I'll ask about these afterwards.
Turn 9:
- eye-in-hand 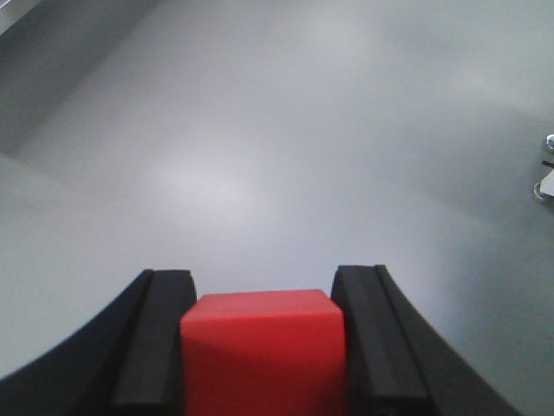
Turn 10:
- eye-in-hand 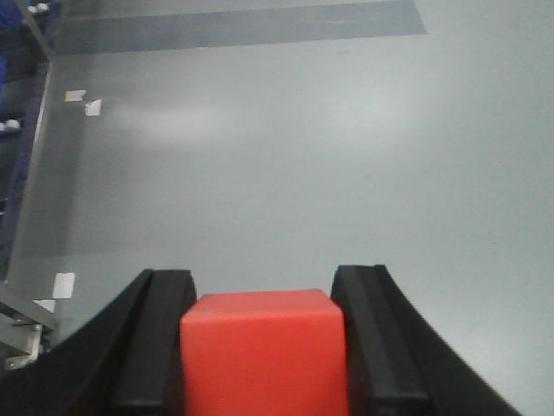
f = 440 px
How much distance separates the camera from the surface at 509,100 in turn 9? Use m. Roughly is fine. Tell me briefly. Its depth is about 1.5 m.
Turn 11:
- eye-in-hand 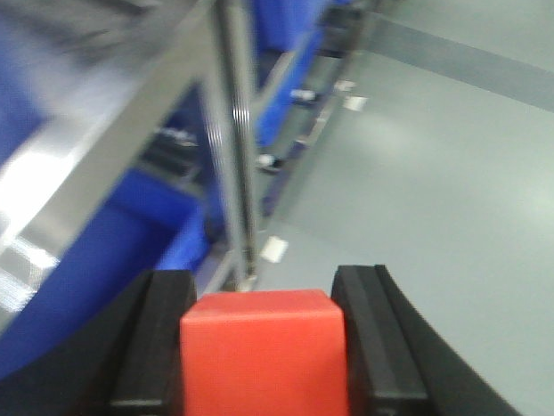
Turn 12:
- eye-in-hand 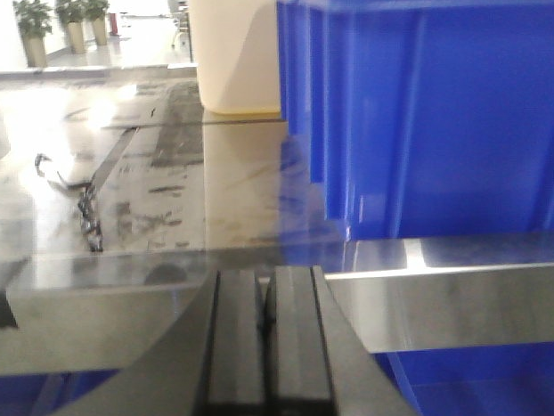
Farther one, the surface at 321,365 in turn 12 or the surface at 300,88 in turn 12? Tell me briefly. The surface at 300,88 in turn 12 is further.
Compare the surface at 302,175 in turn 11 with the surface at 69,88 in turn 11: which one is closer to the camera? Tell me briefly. Should be the surface at 69,88 in turn 11.
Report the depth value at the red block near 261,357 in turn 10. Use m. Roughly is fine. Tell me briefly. Maybe 0.1 m.
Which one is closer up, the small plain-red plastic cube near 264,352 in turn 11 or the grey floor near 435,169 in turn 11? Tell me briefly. The nearer one is the small plain-red plastic cube.
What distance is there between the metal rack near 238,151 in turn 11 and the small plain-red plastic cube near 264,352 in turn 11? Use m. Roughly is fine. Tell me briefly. Roughly 0.5 m.
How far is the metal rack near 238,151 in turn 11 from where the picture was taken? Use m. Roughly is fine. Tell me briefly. Close to 0.6 m.
